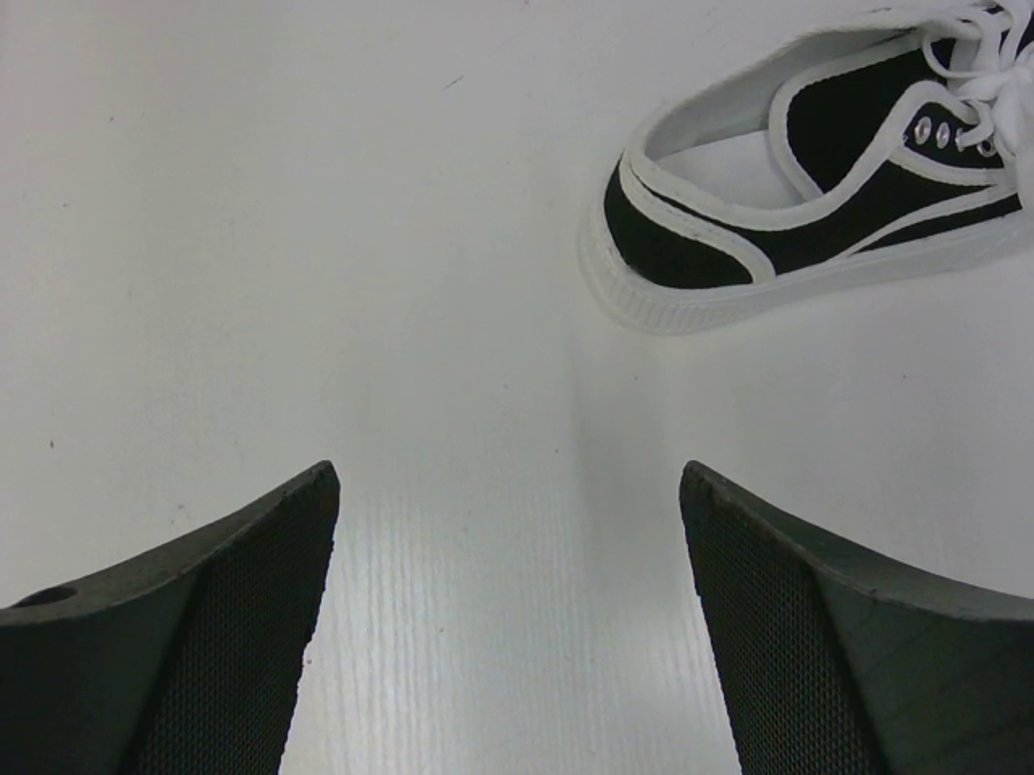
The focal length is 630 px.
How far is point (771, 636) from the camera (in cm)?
9.6
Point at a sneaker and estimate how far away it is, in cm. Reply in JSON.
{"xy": [866, 157], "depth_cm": 20.9}
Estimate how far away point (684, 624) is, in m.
0.26
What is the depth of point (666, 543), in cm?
26.6
